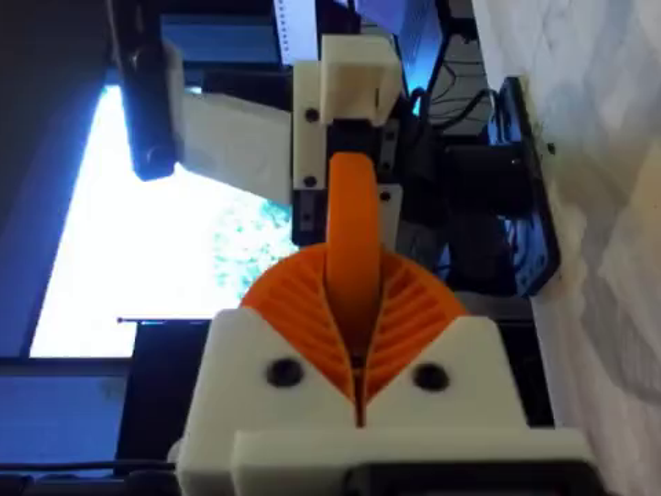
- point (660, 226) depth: 25.5cm.
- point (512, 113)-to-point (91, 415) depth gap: 195.3cm.
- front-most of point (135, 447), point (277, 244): Point (135, 447).
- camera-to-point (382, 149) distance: 29.6cm.
